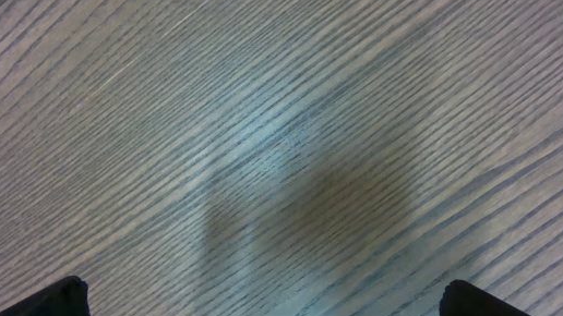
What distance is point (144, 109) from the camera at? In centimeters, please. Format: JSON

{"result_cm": 20.6}

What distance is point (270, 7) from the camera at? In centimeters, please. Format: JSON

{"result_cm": 20.1}

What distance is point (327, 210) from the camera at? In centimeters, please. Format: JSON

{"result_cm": 19.5}

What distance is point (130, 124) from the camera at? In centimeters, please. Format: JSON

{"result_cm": 20.6}

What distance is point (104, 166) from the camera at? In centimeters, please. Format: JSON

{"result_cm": 20.7}

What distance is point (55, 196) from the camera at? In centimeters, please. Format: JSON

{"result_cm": 21.0}

